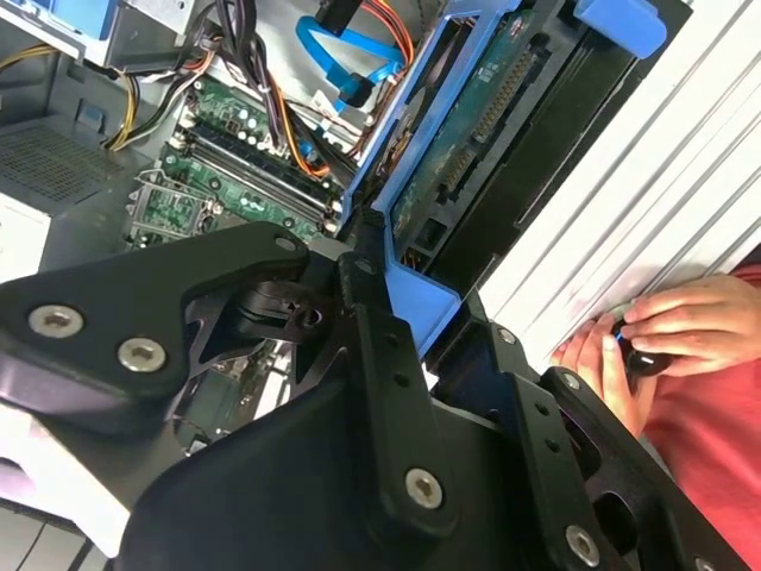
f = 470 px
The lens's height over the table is 0.434 meters.
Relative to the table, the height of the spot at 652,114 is 0.000 meters.
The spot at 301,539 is 0.398 meters above the table.
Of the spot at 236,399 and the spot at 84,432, the spot at 236,399 is lower.
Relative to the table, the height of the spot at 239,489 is 0.394 meters.
